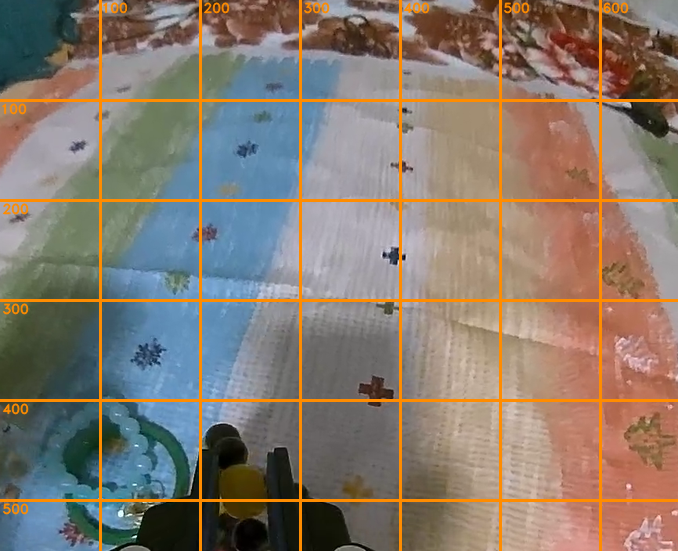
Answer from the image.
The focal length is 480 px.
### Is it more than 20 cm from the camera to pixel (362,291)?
Yes.

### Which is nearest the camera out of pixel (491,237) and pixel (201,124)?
Pixel (491,237).

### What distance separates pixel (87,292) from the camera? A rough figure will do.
31 cm.

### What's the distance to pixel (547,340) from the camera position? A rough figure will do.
30 cm.

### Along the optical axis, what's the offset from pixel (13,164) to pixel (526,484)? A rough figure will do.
-20 cm.

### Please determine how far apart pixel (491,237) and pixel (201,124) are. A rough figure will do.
30 cm.

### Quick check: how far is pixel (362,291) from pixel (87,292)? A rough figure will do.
20 cm.

